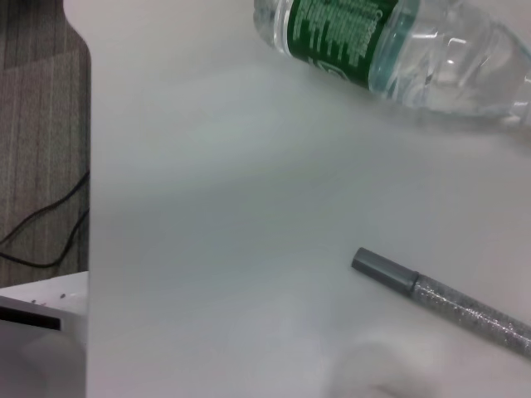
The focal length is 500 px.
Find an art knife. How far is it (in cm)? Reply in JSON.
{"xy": [448, 293], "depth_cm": 25.0}
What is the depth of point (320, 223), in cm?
28.2
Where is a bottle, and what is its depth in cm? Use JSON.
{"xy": [398, 42], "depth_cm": 25.6}
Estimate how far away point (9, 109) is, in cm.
150.4
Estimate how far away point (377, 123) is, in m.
0.30
